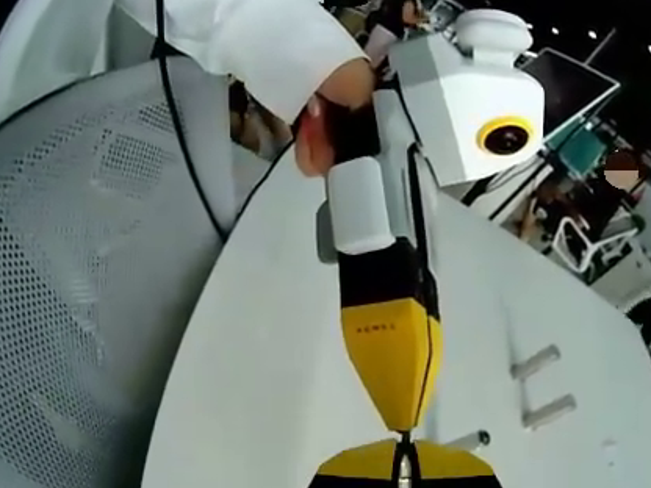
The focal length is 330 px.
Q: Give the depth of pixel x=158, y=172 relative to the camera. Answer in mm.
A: Maybe 225 millimeters.
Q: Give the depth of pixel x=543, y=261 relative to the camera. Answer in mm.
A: Maybe 607 millimeters.
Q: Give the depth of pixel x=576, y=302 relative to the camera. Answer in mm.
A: Maybe 563 millimeters.
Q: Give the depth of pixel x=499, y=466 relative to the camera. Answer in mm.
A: Maybe 233 millimeters.
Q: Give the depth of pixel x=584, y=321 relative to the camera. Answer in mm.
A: Maybe 523 millimeters.
